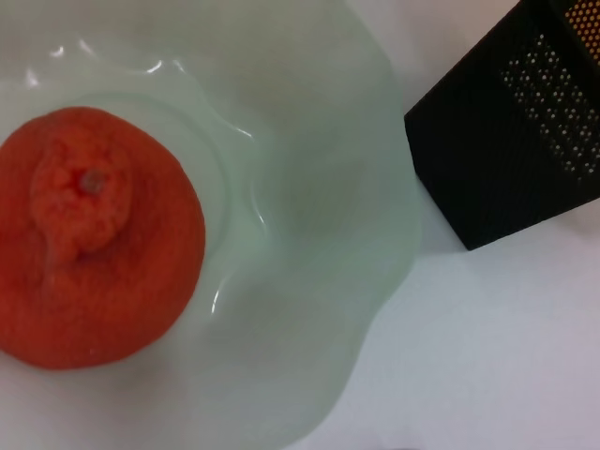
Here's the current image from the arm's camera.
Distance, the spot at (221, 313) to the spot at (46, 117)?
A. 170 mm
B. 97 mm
B.
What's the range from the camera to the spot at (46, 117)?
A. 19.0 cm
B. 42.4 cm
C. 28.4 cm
A.
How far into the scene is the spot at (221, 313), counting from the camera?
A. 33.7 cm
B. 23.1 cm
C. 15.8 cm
B.
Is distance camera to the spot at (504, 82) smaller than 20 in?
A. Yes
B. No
A.
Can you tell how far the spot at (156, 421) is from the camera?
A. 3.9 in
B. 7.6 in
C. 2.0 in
B.
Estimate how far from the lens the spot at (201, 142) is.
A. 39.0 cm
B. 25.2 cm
B.
